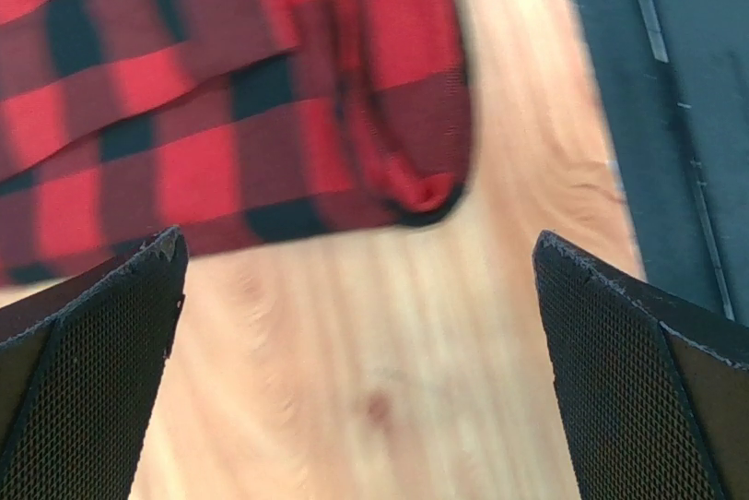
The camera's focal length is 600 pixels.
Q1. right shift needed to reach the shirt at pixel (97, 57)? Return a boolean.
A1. false

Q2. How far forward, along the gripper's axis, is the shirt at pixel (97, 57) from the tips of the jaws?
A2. 5.5 inches

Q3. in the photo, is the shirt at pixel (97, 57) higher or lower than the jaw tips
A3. higher

